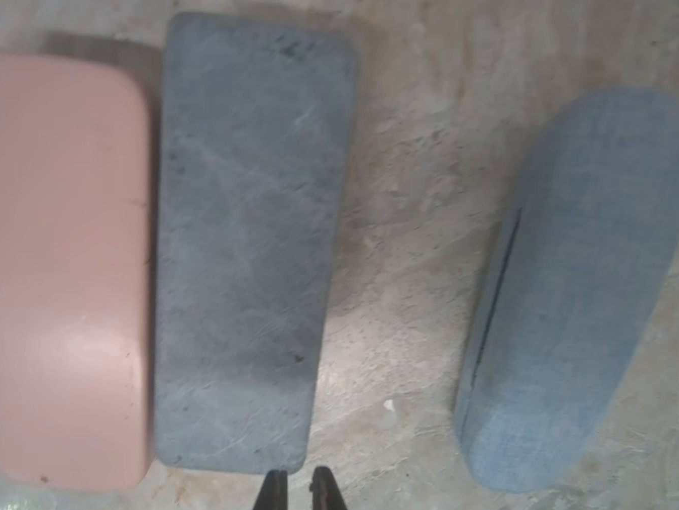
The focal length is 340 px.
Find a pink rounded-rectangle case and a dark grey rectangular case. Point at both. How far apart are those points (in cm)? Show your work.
Pink rounded-rectangle case: at (59, 271), depth: about 13.0 cm
Dark grey rectangular case: at (247, 240), depth: about 12.6 cm
Offset across the image: about 7.3 cm
Depth offset = 13.0 - 12.6 = 0.4 cm
Distance = sqrt(offset across the image^2 + depth offset^2) = sqrt(7.3^2 + 0.4^2) = 7.3 cm
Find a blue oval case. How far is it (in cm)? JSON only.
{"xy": [572, 294], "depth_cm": 13.0}
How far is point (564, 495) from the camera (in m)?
0.192
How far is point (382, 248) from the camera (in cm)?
16.3
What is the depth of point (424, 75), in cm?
14.8
